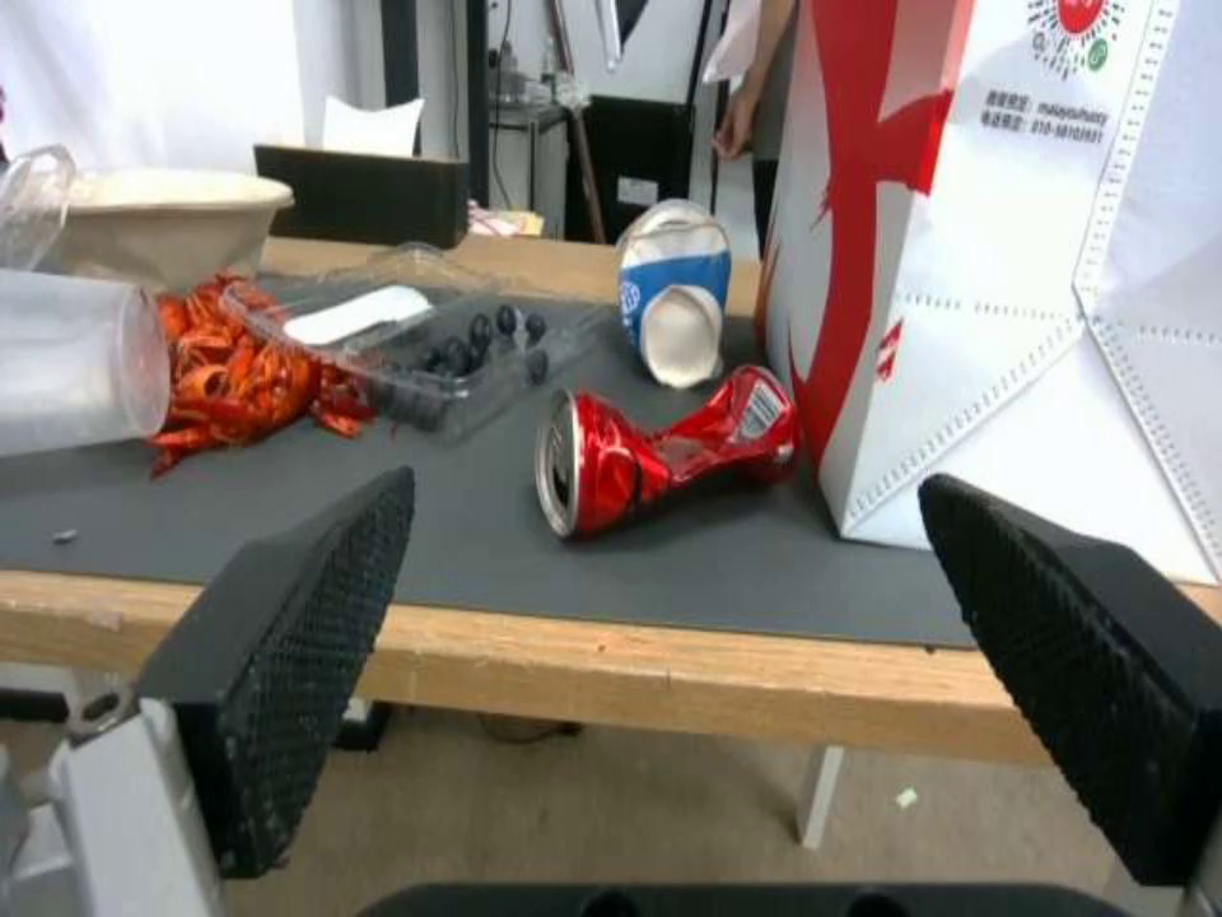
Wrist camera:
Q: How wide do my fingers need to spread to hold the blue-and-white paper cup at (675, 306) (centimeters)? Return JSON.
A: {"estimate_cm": 8.7}
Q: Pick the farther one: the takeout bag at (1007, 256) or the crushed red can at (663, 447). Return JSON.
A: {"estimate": "crushed red can"}
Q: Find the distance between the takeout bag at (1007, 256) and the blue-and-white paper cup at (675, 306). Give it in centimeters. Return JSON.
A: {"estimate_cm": 22.9}
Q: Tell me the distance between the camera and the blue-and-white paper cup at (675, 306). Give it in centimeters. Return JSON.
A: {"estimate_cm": 45.3}
